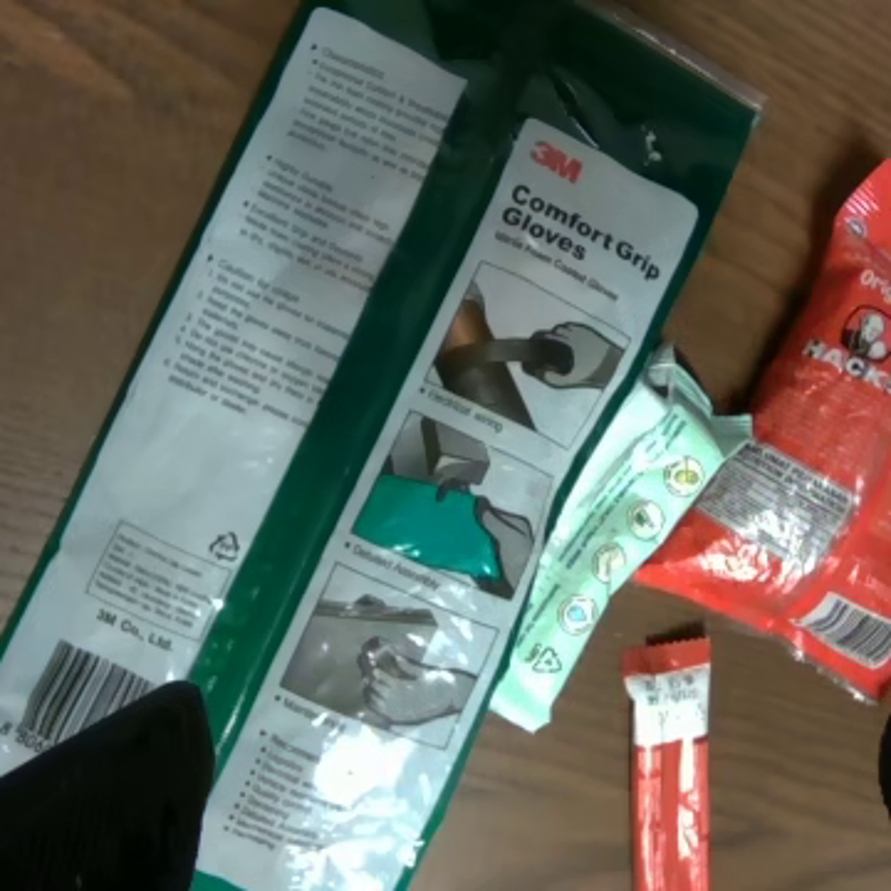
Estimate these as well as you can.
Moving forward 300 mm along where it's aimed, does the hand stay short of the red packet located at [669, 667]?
No.

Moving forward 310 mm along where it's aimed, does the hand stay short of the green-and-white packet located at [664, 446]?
No.

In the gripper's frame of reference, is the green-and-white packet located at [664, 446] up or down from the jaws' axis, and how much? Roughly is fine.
It's 0.04 m down in the gripper's frame.

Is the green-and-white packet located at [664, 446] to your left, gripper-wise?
No.

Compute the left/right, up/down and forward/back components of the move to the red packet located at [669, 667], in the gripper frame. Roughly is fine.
Shift 0.05 m right, 0.12 m down and 0.15 m forward.

